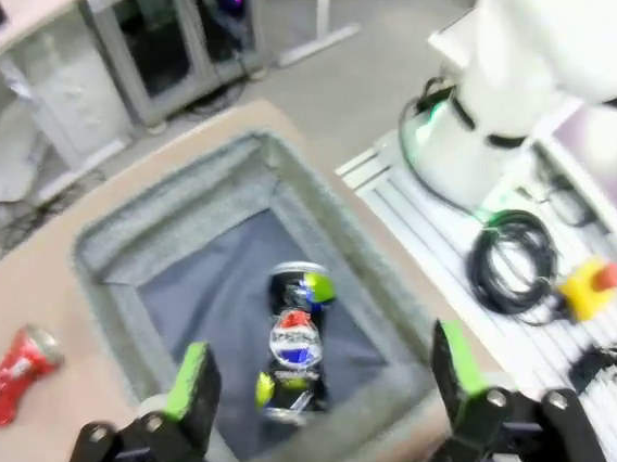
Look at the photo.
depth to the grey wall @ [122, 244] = 13.5 in
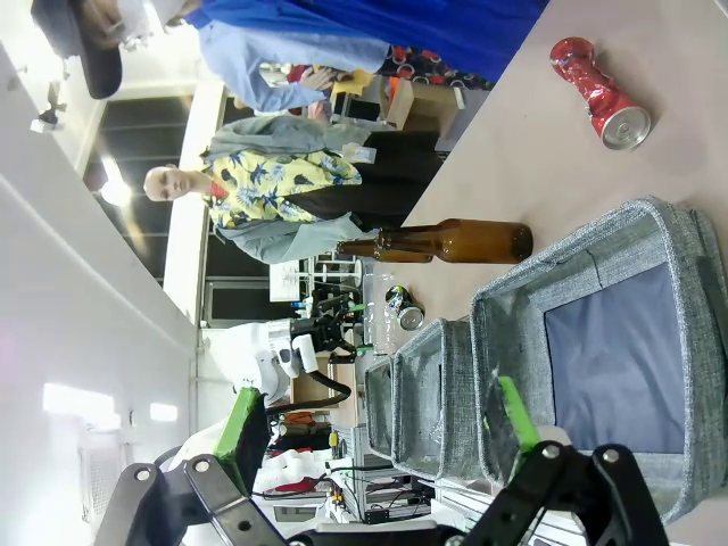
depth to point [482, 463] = 16.9 in
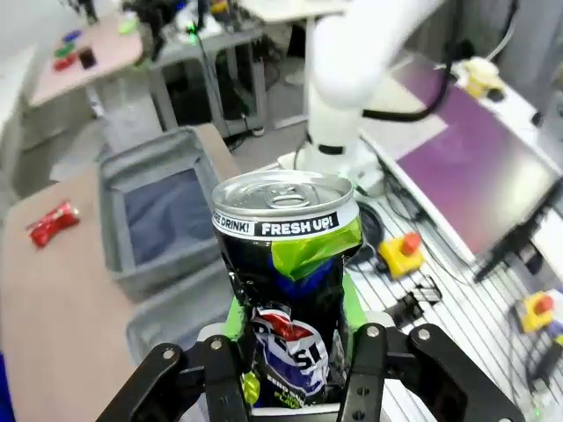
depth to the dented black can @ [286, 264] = 4.1 in
